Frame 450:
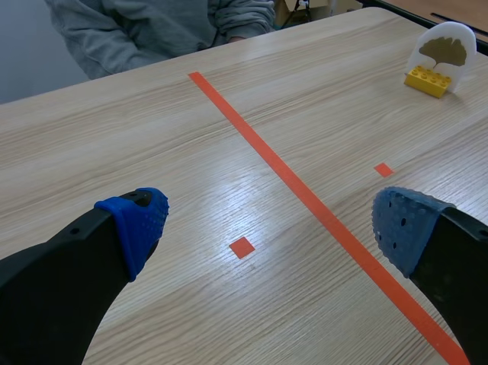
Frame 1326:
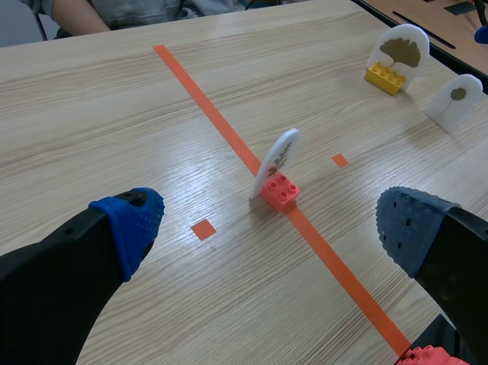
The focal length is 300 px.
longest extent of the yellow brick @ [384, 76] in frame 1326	6.6 cm
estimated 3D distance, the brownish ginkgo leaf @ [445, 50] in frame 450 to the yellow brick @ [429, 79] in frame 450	4.8 cm
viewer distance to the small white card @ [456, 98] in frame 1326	47.4 cm
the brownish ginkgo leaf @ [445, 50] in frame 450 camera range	47.9 cm
